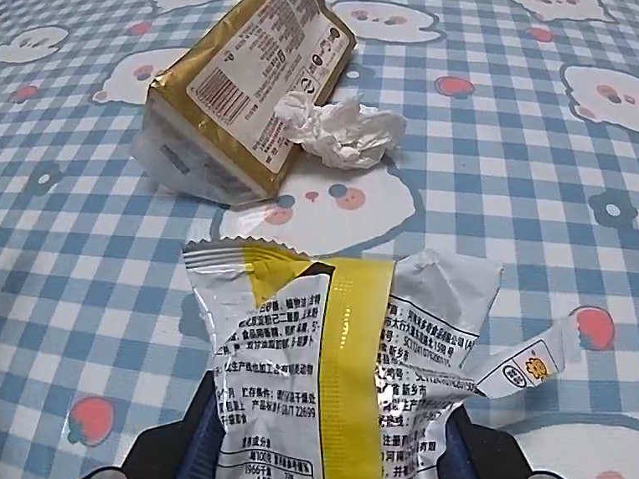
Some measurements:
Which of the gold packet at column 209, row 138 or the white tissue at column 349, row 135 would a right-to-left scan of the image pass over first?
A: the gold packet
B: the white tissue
B: the white tissue
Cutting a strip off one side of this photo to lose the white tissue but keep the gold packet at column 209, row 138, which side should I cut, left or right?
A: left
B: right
B: right
